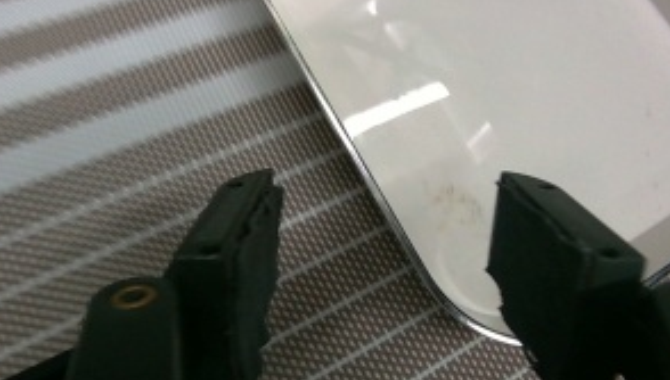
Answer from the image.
(1) What's the depth to the spot at [206, 333] in mm? A rough figure will do. Digits only.
Solution: 72
(2) For this image, determine the depth of the spot at [304, 205]. [mm] A rough figure will do. Digits only.
Solution: 135
(3) In this picture, how far from the camera is the spot at [292, 306] in mm? A rough figure will do. Digits only.
Solution: 126
(4) Who's farther from the camera here, the spot at [589, 253] or the spot at [58, 164]?
Solution: spot at [58, 164]
